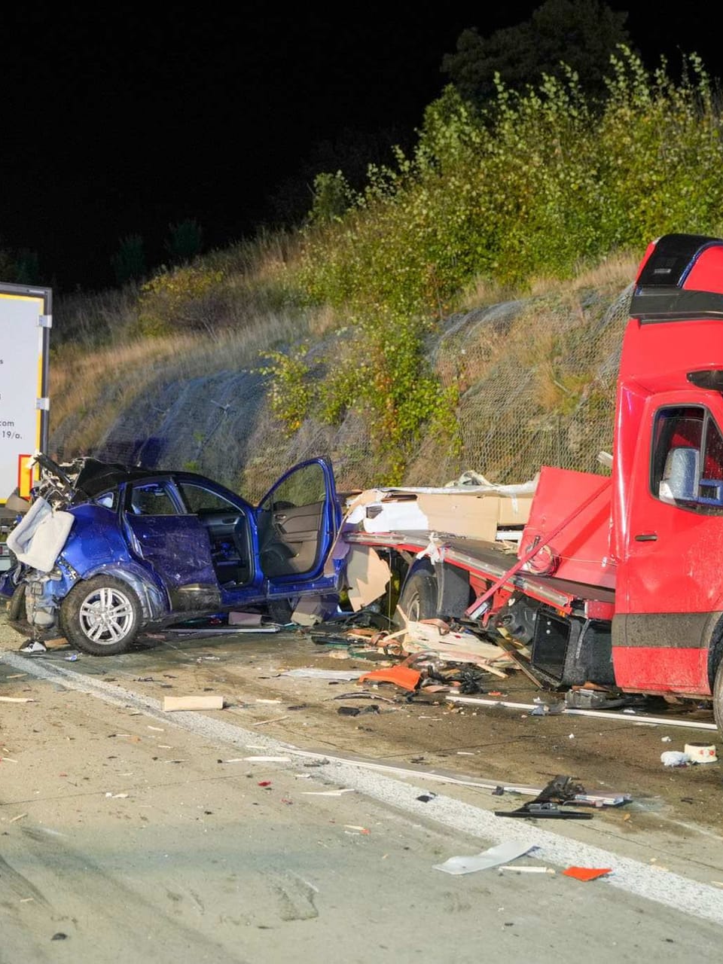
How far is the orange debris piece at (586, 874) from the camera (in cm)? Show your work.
Opposite edges: (561, 871), (609, 874)
Physical size ≈ 19.6 cm
Size in the image = sqrt((609 - 561)^2 + (874 - 871)^2) = 48 px
Focal length ≈ 1260 px
Depth = focal length * physical size / size in the image = 1260 * 19.6 / 48 = 514.5 cm
